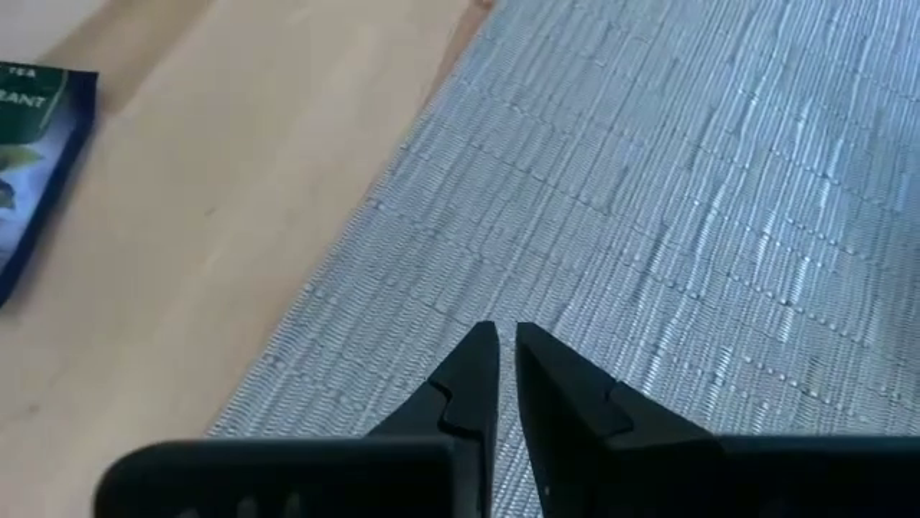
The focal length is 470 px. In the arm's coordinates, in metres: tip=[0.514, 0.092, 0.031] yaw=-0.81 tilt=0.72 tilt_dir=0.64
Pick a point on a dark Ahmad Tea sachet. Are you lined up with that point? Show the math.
Dark Ahmad Tea sachet: at (46, 94)
Going straight down, the gripper lands at: (491, 361)
Gap right in the image ≈ -0.135 m
Gap up in the image ≈ 0.073 m
Image right, in the arm's axes = (cos(yaw), sin(yaw)) = (cos(-0.81), sin(-0.81)) = (0.689, -0.724)
Image up, in the arm's axes = (-sin(yaw), cos(yaw)) = (0.724, 0.689)
Move = gap right × image right + gap up × image up = -0.135 × (0.689, -0.724) + 0.073 × (0.724, 0.689) = (-0.040, 0.148) m
New position = tip + move = (0.514, 0.092) + (-0.040, 0.148) = (0.474, 0.240) m
Distance to move = √((-0.040)² + 0.148²) = 0.153 m
Lined up (within 0.02 m)? 0.153 ≥ 0.02, so no
